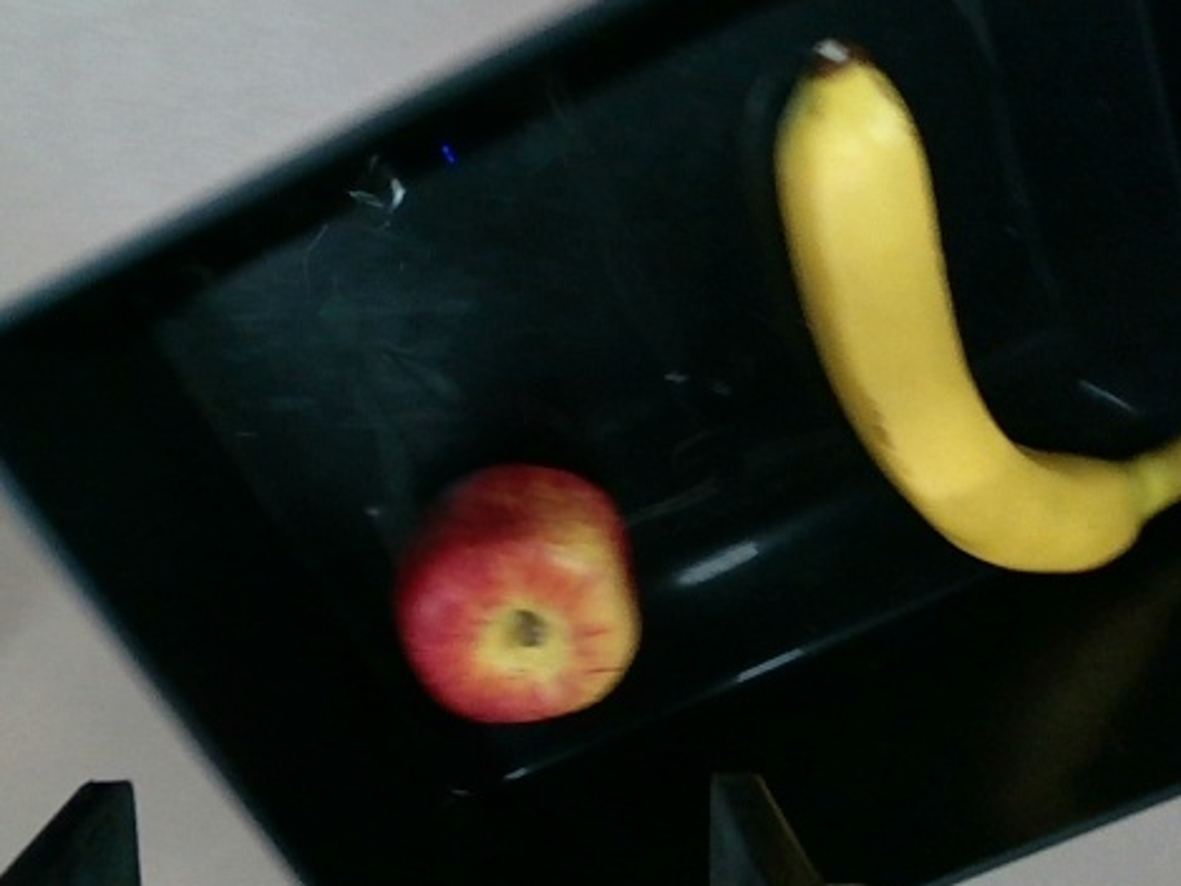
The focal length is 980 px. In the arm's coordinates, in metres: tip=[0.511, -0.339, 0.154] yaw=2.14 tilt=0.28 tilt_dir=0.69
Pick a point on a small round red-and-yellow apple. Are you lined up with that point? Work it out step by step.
Small round red-and-yellow apple: at (517, 592)
Spot straight below the gripper: (440, 445)
Offset right in the picture ≈ 0.021 m
Offset up in the picture ≈ -0.018 m
Picture right, in the arm's axes = (cos(yaw), sin(yaw)) = (cos(2.14), sin(2.14)) = (-0.539, 0.842)
Picture up, in the arm's axes = (-sin(yaw), cos(yaw)) = (-0.842, -0.539)
Move = offset right * picture right + offset up * picture up = 0.021 * (-0.539, 0.842) + (-0.018) * (-0.842, -0.539) = (0.004, 0.027) m
Target = tip + move = (0.511, -0.339) + (0.004, 0.027) = (0.515, -0.312) m
Length of the move = sqrt(0.004^2 + 0.027^2) = 0.027 m
Lined up (within 0.02 m)? 0.027 >= 0.02, so no
